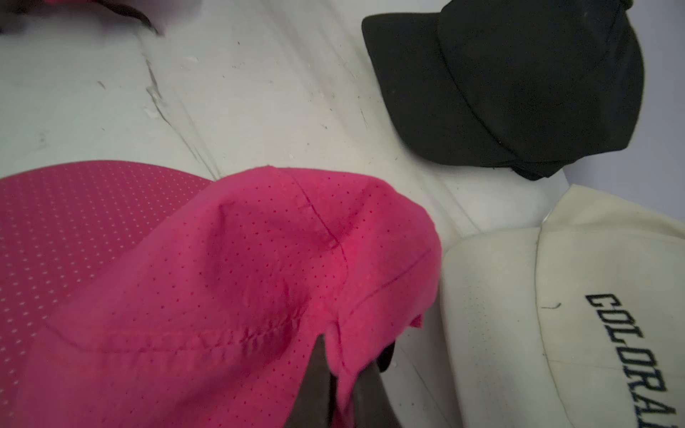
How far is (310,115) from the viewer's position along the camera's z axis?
0.209m

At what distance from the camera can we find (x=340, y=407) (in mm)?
68

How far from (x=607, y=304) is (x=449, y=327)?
10.1cm

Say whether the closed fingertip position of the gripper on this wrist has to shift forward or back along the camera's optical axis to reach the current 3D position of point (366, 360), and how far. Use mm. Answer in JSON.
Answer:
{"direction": "back", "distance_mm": 23}

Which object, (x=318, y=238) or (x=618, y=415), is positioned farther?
(x=618, y=415)

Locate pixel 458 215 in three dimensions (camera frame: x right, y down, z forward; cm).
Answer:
(11.3, 0.6, 22.6)

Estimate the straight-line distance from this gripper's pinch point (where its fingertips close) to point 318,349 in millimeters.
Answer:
16

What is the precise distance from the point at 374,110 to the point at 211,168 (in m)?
0.155

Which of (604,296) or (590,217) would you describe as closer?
(604,296)

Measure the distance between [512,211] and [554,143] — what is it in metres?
0.070

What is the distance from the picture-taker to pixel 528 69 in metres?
0.186

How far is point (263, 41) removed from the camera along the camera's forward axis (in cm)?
21.9

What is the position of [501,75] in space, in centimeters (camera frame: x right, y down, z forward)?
(13.4, -10.3, 19.7)

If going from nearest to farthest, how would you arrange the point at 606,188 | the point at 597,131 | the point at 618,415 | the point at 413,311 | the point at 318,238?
the point at 413,311 → the point at 318,238 → the point at 618,415 → the point at 597,131 → the point at 606,188

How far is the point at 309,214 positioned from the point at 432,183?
0.518 ft

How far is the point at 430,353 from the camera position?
0.581 feet

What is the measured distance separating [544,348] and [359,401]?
187 mm

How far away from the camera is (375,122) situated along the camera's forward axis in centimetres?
23.0

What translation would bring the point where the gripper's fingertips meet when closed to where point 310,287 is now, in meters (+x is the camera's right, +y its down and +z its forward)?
(-0.016, -0.012, 0.034)

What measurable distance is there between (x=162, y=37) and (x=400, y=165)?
217 mm

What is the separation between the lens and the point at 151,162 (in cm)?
15.7

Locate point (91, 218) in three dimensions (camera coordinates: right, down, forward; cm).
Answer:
(-13.1, 0.5, 12.8)

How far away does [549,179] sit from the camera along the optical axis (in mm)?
289

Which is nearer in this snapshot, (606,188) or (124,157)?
(124,157)

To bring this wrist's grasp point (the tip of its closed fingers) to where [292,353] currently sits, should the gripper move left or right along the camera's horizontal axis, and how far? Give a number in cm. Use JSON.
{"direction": "left", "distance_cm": 2.5}

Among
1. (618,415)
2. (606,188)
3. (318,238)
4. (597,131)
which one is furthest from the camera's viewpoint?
(606,188)

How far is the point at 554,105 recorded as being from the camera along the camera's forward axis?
0.617 feet
